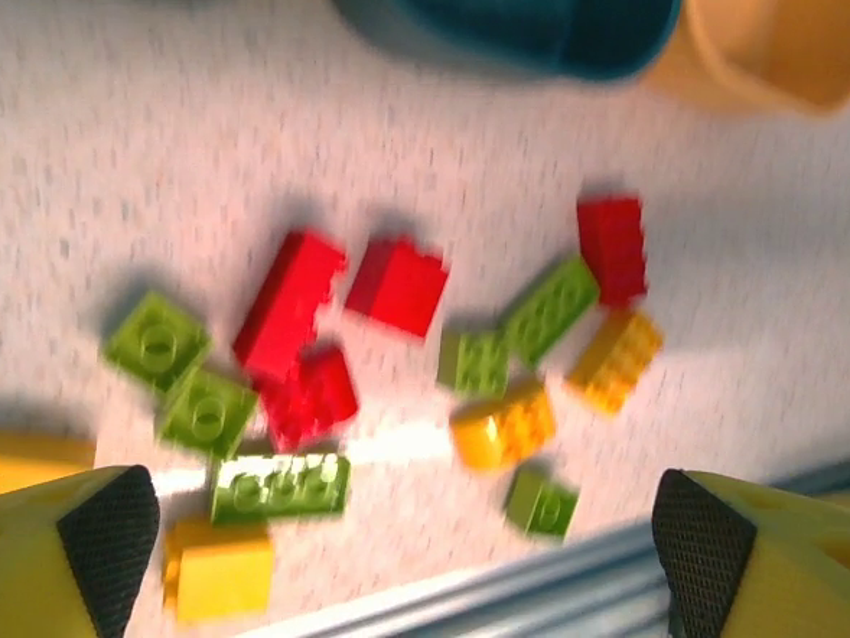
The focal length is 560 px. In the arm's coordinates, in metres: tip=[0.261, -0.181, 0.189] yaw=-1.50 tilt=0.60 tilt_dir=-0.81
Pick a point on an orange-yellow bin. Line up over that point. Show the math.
Orange-yellow bin: at (772, 46)
Spot straight below the gripper: (221, 329)
Gap right in the image ≈ 0.358 m
Gap up in the image ≈ 0.167 m
Image right, in the arm's axes = (cos(yaw), sin(yaw)) = (cos(-1.50), sin(-1.50)) = (0.071, -0.997)
Image up, in the arm's axes = (-sin(yaw), cos(yaw)) = (0.997, 0.071)
Move = gap right × image right + gap up × image up = 0.358 × (0.071, -0.997) + 0.167 × (0.997, 0.071) = (0.192, -0.345) m
Target = tip + move = (0.261, -0.181) + (0.192, -0.345) = (0.453, -0.526) m
Distance to move = √(0.192² + (-0.345)²) = 0.395 m
Lined up before the move (within 0.02 m)? 0.395 ≥ 0.02, so no
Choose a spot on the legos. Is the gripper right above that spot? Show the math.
Legos: at (397, 285)
Spot straight below the gripper: (221, 329)
Gap right in the image ≈ 0.072 m
Gap up in the image ≈ 0.020 m
Image right, in the arm's axes = (cos(yaw), sin(yaw)) = (cos(-1.50), sin(-1.50)) = (0.071, -0.997)
Image up, in the arm's axes = (-sin(yaw), cos(yaw)) = (0.997, 0.071)
Move = gap right × image right + gap up × image up = 0.072 × (0.071, -0.997) + 0.020 × (0.997, 0.071) = (0.025, -0.070) m
Target = tip + move = (0.261, -0.181) + (0.025, -0.070) = (0.286, -0.251) m
Distance to move = √(0.025² + (-0.070)²) = 0.074 m
Lined up (within 0.02 m)? 0.074 ≥ 0.02, so no
